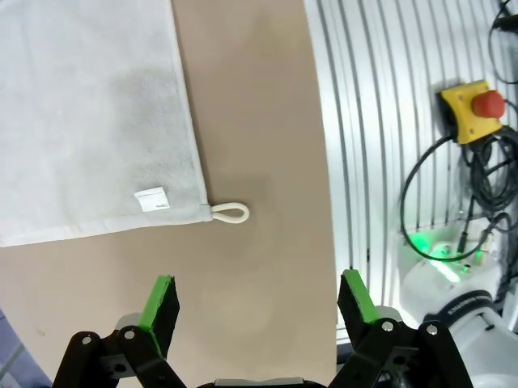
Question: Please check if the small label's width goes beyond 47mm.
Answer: No.

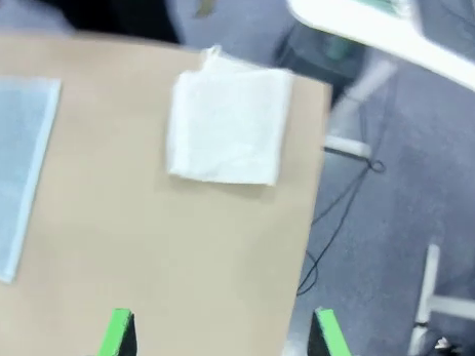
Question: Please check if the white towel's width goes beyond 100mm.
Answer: Yes.

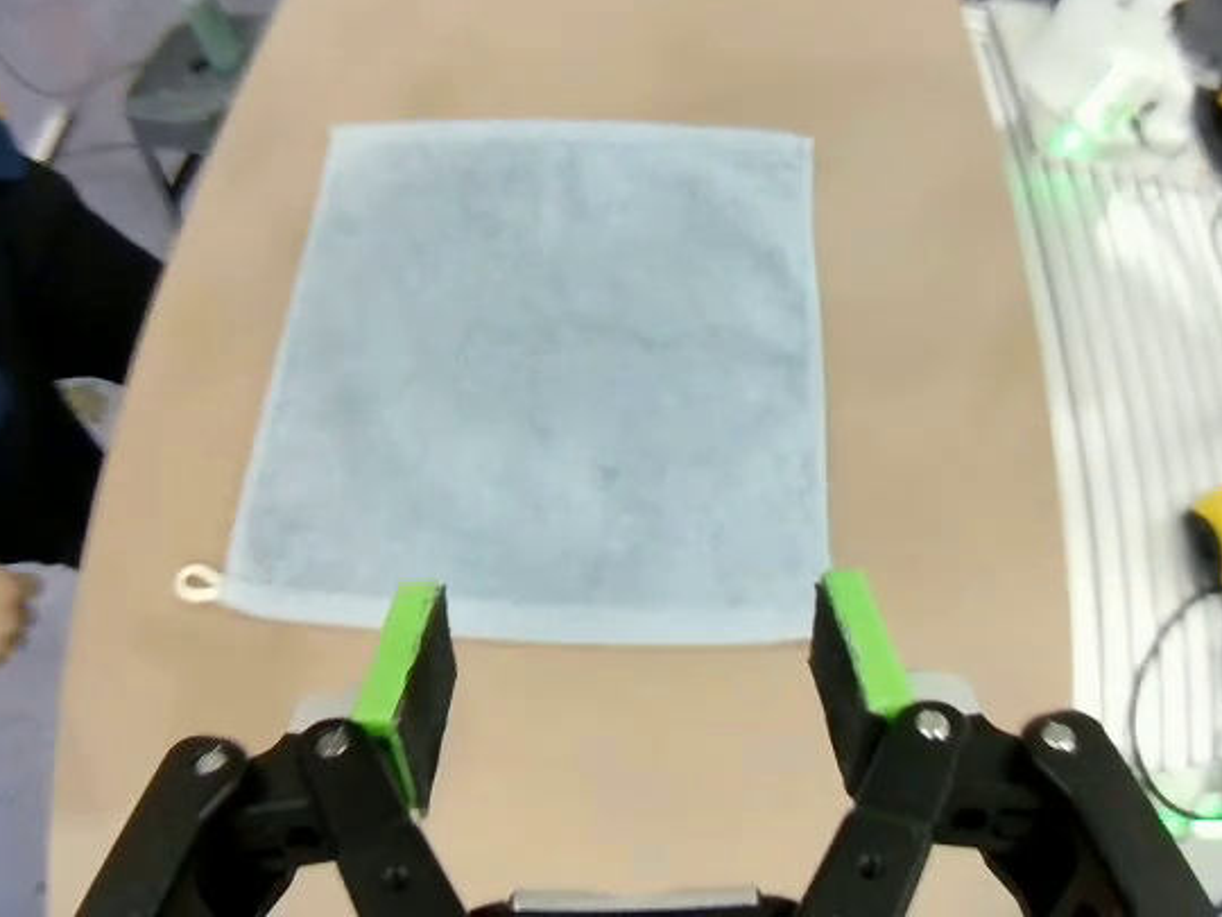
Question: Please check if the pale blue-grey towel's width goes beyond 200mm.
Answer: Yes.

